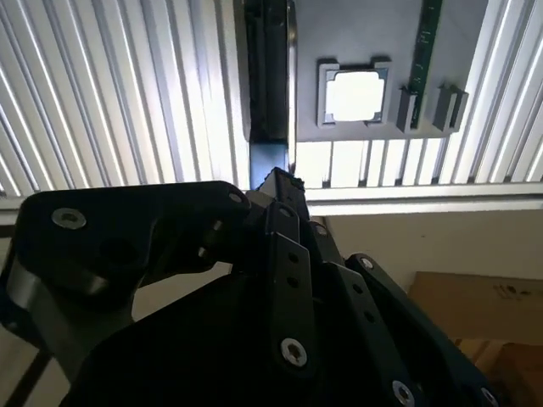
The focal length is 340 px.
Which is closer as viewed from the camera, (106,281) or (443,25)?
(106,281)

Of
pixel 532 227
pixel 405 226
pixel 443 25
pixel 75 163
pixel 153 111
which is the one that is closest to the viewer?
pixel 443 25

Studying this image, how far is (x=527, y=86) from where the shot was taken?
0.312m

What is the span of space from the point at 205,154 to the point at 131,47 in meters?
0.117

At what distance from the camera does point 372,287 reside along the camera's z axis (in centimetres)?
11.2

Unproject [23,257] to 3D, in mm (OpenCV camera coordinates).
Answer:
(-48, 11, 64)

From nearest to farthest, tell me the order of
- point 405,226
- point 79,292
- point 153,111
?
point 79,292
point 153,111
point 405,226

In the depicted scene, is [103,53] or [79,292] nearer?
[79,292]

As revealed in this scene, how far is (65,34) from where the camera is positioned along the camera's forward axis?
0.285 m

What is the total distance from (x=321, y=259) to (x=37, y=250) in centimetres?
7.8

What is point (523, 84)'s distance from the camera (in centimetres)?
31.2

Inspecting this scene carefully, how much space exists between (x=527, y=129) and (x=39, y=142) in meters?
0.495

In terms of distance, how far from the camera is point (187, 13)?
277 mm

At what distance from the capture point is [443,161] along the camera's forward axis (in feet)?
1.149

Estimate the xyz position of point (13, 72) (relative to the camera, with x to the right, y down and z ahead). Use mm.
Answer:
(-233, -118, 303)

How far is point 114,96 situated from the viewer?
0.314 meters

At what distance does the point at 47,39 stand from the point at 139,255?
1.010ft

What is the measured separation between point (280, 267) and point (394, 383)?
3.7cm

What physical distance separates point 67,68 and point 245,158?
0.183 meters

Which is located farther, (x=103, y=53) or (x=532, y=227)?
(x=532, y=227)

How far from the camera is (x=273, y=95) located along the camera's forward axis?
0.165 m

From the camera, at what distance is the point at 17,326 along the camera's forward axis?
0.233ft

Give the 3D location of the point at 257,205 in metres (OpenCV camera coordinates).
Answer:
(-0.005, 0.002, 0.130)
